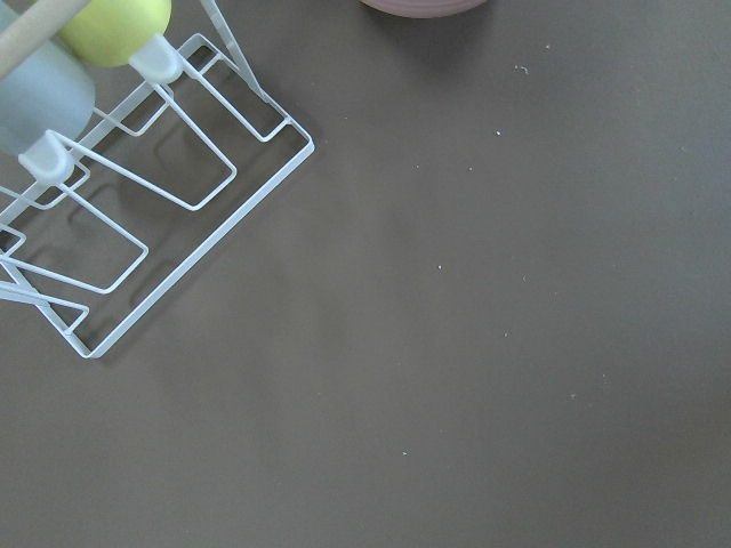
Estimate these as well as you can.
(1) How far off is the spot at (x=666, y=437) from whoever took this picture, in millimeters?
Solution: I'd estimate 380mm.
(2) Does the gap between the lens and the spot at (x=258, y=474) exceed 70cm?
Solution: nope
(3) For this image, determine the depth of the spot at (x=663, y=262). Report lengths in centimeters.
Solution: It's 40.5cm away.
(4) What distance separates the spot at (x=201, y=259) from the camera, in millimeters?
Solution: It's roughly 426mm from the lens.
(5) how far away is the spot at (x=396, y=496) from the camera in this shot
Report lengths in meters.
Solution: I'd estimate 0.383m.
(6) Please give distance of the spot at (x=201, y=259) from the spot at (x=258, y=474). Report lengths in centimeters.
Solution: The distance is about 17.2cm.
